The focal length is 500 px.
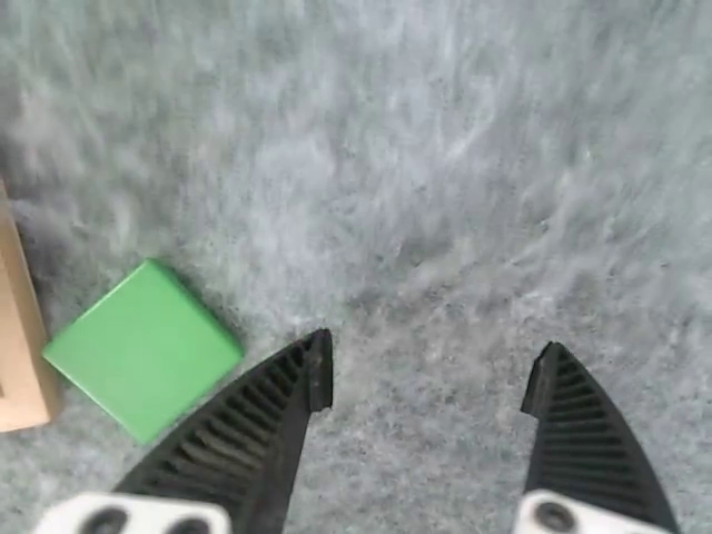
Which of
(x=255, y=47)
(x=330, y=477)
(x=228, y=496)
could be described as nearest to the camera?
(x=228, y=496)

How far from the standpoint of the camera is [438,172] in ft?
0.45

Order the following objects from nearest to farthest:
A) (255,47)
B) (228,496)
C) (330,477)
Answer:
(228,496), (255,47), (330,477)

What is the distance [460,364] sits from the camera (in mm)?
146

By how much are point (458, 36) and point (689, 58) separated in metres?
0.06

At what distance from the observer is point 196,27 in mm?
126

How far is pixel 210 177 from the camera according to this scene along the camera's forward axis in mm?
132

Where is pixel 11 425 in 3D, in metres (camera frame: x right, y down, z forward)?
(-0.093, 0.041, 0.131)

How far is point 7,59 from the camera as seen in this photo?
0.12 m

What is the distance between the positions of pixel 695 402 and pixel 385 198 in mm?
114

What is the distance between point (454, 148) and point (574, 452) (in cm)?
8.1

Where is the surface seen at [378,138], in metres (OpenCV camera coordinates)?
(0.003, -0.034, 0.133)

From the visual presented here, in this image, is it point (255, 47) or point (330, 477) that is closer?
point (255, 47)

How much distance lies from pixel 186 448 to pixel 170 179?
0.07m

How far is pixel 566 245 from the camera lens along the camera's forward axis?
141mm

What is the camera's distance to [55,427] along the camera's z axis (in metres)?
0.14

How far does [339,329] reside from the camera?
5.55 inches

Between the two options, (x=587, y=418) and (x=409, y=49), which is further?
(x=409, y=49)

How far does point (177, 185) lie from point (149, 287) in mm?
27

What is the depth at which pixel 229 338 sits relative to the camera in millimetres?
134

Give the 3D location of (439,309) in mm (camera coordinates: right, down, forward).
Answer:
(21, 12, 142)

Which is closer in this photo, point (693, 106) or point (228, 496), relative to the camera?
point (228, 496)

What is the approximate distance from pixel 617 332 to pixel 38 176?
0.16m
